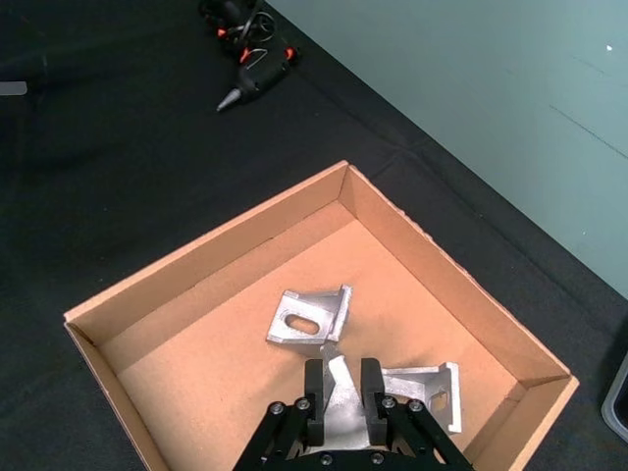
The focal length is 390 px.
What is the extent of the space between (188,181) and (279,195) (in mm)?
87

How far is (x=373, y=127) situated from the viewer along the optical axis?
365 millimetres

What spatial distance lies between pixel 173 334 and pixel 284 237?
0.100m

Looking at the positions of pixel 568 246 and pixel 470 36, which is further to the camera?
pixel 568 246

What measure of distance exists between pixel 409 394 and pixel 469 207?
0.173m

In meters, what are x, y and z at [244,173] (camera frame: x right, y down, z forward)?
(-0.055, -0.051, 0.312)

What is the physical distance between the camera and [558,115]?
52.1 cm

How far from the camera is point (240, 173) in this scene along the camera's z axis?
31.2cm

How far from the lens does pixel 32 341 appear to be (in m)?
0.220

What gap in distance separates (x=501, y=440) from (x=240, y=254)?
0.193 m

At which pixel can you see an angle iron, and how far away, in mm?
[338,406], 155 mm

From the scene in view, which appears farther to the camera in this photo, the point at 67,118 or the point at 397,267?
the point at 67,118

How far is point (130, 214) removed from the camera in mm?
275

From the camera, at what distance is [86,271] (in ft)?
0.814

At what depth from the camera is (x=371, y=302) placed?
0.266m

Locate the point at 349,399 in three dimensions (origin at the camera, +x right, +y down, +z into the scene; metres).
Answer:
(0.015, 0.066, 0.156)

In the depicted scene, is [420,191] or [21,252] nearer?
[21,252]

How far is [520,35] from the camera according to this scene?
510 mm
